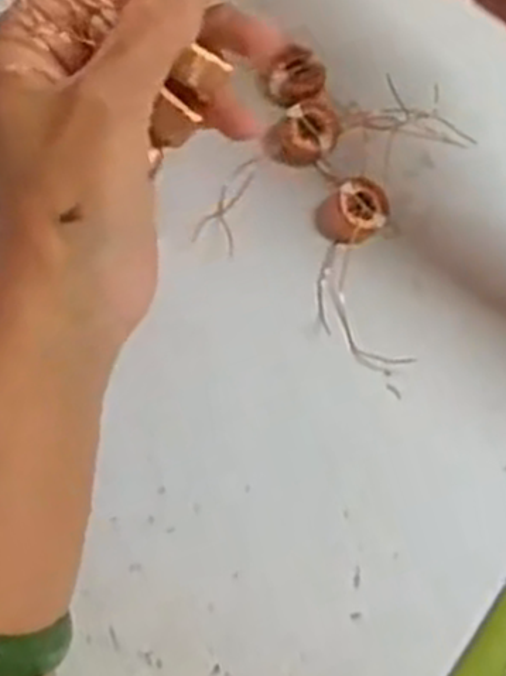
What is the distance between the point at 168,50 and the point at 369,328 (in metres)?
0.141

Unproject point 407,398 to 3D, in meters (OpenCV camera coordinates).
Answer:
(0.058, 0.023, 0.409)

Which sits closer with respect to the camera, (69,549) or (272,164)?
(69,549)

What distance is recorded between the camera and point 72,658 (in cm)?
36.7

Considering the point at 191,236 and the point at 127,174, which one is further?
the point at 191,236

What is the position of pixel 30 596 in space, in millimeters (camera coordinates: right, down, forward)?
(-66, 77, 336)

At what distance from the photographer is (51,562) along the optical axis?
342 millimetres

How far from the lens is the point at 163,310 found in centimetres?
42.4

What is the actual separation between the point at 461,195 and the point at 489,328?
61mm

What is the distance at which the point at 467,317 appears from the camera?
0.425 m

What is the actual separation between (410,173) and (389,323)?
0.228 feet

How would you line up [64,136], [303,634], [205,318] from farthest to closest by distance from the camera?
[205,318], [303,634], [64,136]

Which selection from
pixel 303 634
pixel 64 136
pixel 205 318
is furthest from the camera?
pixel 205 318

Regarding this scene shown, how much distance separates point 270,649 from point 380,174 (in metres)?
0.194

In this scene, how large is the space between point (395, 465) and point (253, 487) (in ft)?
0.171

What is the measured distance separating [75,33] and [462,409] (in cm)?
19.4

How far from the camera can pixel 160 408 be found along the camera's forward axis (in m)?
0.405

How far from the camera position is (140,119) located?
1.080ft

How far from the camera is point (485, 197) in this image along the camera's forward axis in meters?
0.445

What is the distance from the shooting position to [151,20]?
32.7 centimetres

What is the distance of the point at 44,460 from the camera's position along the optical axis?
0.339 m

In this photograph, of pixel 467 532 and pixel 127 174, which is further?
pixel 467 532

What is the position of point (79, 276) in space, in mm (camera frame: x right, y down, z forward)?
(-51, -18, 326)
